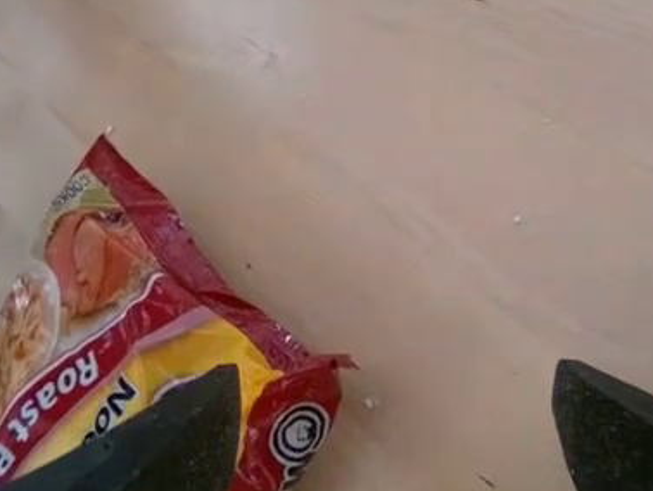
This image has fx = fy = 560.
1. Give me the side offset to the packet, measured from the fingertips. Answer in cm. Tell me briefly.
Close to 7.2 cm to the left.
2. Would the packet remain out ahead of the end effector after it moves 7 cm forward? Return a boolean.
false
